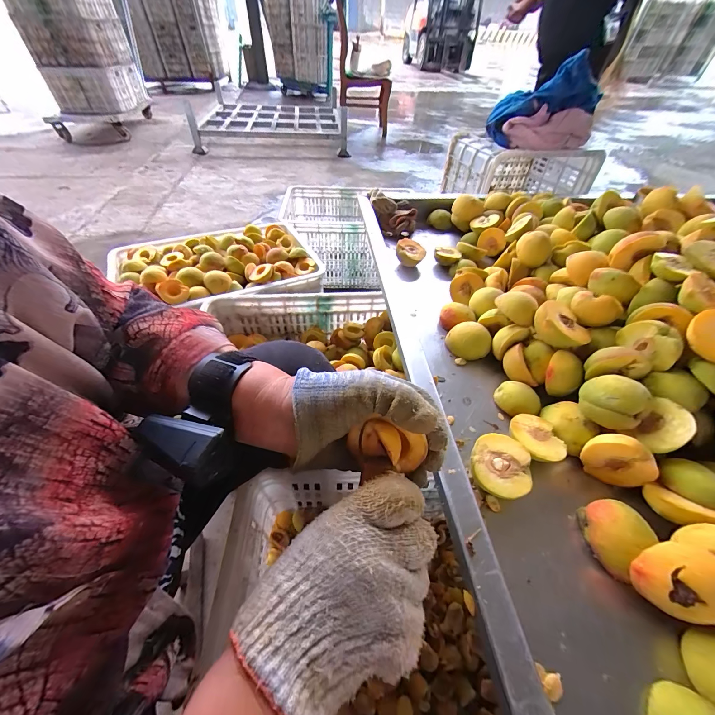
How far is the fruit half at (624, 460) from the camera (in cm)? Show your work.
Edge pixels: (580, 460), (656, 460)
Real size ≈ 8.1 cm
Size in pixels = 656 - 580 = 76 px
Focal length ≈ 310 px
Depth = focal length * real size / size in pixels = 310 * 8.1 / 76 = 33.0 cm
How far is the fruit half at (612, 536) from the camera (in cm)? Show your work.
Edge pixels: (577, 513), (629, 569)
Real size ≈ 7.2 cm
Size in pixels = sqrt((629 - 577)^2 + (569 - 513)^2) = 76 px
Depth = focal length * real size / size in pixels = 310 * 7.2 / 76 = 29.4 cm
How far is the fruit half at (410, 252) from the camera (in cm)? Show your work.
Edge pixels: (395, 252), (426, 252)
Real size ≈ 6.3 cm
Size in pixels = 426 - 395 = 31 px
Depth = focal length * real size / size in pixels = 310 * 6.3 / 31 = 63.0 cm
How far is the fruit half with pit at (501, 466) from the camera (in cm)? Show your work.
Edge pixels: (501, 433), (501, 499)
Real size ≈ 6.9 cm
Size in pixels = 499 - 433 = 66 px
Depth = focal length * real size / size in pixels = 310 * 6.9 / 66 = 32.4 cm
